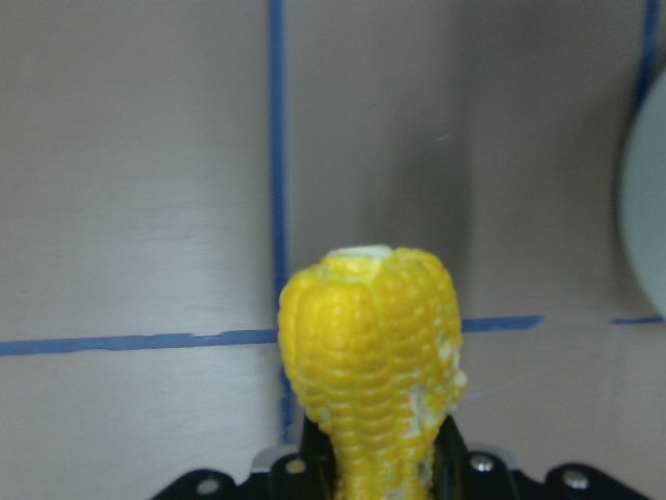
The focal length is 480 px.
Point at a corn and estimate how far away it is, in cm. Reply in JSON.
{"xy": [370, 339], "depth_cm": 11.9}
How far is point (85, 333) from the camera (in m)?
0.34
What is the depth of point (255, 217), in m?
0.33
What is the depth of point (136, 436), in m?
0.35
